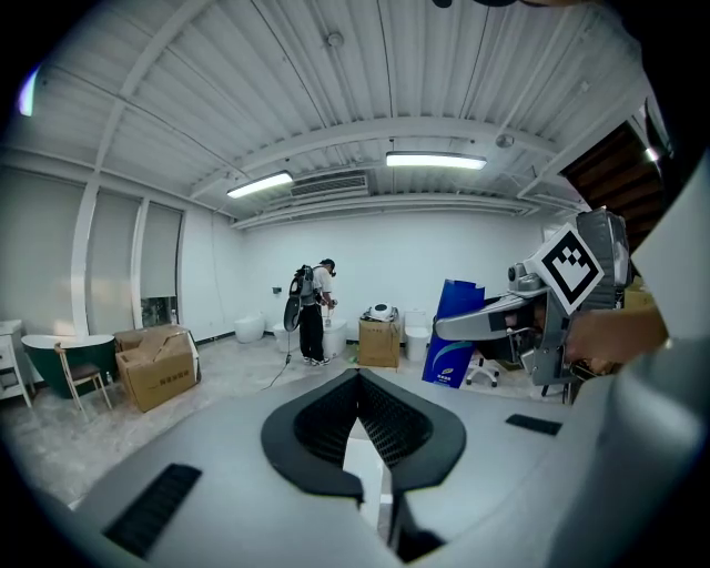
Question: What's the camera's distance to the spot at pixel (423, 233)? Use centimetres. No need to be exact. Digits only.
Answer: 297

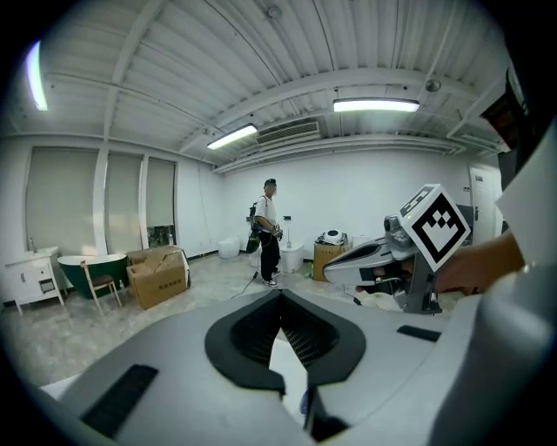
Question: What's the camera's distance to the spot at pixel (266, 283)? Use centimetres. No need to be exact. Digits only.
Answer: 208

